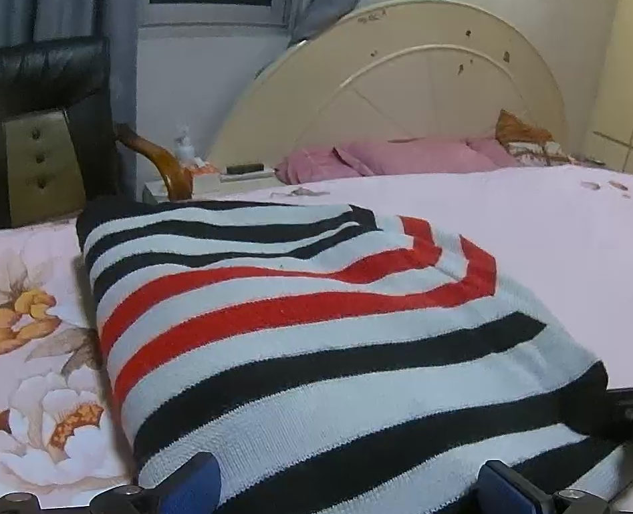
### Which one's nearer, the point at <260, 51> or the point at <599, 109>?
point at <260, 51>

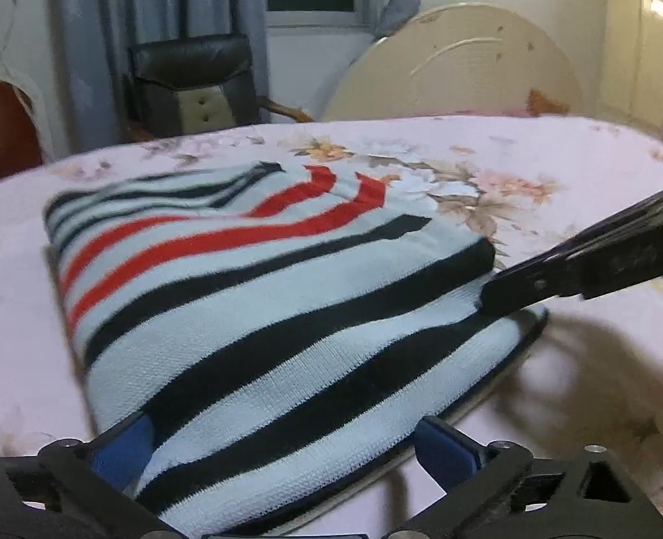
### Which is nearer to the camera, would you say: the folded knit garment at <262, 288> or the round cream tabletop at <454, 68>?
folded knit garment

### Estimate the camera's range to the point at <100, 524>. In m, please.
0.06

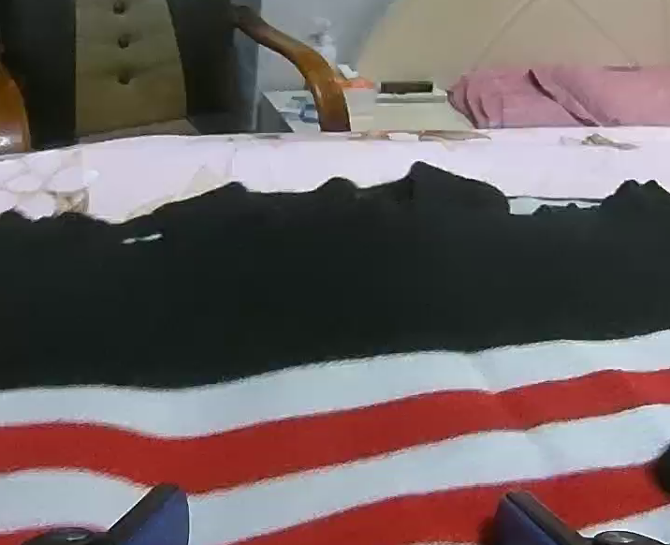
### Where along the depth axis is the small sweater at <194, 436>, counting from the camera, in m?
0.17

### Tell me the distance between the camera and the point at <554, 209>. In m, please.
0.33

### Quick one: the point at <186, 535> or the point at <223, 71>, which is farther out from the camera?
point at <223, 71>

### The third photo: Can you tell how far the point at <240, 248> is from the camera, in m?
0.28

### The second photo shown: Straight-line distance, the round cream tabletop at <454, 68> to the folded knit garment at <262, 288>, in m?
2.23

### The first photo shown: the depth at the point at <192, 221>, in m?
0.31

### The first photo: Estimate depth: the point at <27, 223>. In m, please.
1.14

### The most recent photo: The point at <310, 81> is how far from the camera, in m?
1.15

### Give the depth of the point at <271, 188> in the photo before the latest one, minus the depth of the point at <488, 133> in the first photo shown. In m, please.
-1.98

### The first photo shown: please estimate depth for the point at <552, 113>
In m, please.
2.43

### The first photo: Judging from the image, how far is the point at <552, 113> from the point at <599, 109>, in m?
0.51

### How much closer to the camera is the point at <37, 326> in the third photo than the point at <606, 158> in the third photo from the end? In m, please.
2.45

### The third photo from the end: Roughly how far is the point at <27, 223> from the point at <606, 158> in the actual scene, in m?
2.94

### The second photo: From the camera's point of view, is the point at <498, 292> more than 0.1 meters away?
Yes

